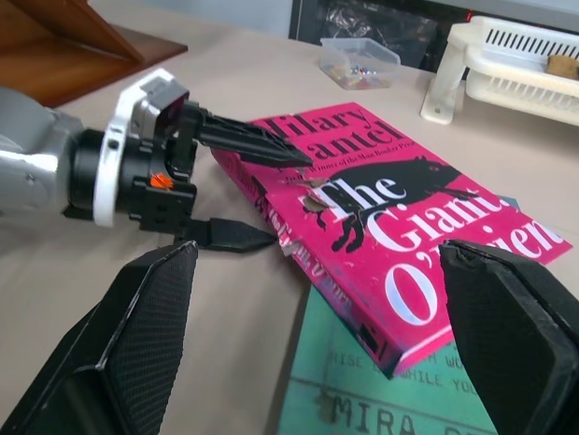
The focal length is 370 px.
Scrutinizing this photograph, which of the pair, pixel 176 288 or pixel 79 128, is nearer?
pixel 176 288

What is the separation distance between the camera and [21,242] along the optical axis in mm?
259

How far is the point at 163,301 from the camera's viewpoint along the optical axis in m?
0.078

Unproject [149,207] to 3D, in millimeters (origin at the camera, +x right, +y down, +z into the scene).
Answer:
(-82, -6, 211)

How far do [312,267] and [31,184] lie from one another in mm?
161

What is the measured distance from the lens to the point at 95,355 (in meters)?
0.057

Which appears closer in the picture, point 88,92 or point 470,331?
point 470,331

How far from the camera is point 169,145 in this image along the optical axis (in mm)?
217

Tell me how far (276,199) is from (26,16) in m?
0.519

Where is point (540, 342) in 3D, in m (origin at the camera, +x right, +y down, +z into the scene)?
(0.043, 0.021, 0.062)

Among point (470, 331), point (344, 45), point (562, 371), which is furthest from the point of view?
point (344, 45)

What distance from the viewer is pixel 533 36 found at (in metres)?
0.551

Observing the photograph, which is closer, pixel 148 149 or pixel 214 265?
pixel 148 149

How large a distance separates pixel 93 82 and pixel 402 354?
469mm

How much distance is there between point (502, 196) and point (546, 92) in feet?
0.429

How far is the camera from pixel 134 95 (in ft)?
0.746

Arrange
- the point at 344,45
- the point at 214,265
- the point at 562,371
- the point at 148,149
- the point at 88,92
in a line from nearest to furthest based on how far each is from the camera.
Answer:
the point at 562,371, the point at 148,149, the point at 214,265, the point at 88,92, the point at 344,45

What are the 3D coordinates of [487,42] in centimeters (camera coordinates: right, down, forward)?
(31.9, -28.2, 58.5)

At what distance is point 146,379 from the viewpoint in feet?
0.223

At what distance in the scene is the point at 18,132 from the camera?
0.176 m

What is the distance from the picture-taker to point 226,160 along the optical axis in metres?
0.297

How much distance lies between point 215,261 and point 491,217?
20.6cm

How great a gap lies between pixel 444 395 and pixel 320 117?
9.77 inches
